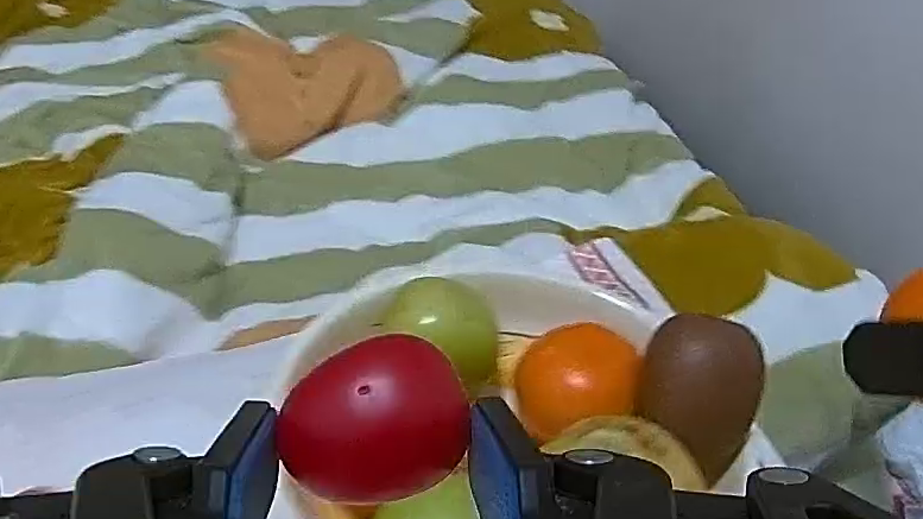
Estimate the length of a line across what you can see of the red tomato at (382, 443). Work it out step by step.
True size ≈ 2.7 cm
Edges: (336, 354), (410, 496)
Apparent size = √((410 - 336)² + (496 - 354)²) = 160 px
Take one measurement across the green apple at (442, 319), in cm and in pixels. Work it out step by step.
True size ≈ 5.0 cm
Edges: (398, 290), (497, 355)
Apparent size = √((497 - 398)² + (355 - 290)²) = 118 px
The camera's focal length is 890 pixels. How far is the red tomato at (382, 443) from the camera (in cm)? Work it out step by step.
Distance from the camera = focal length × true size / apparent size = 890 × 2.7 / 160 = 15.0 cm
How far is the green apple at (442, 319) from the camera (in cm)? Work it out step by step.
Distance from the camera = focal length × true size / apparent size = 890 × 5.0 / 118 = 37.7 cm
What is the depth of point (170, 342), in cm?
64.8
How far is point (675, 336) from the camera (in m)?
0.338
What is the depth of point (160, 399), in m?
0.389
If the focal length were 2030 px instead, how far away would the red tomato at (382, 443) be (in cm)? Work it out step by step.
Distance from the camera = focal length × true size / apparent size = 2030 × 2.7 / 160 = 34.3 cm
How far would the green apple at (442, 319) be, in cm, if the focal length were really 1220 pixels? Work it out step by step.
Distance from the camera = focal length × true size / apparent size = 1220 × 5.0 / 118 = 51.7 cm
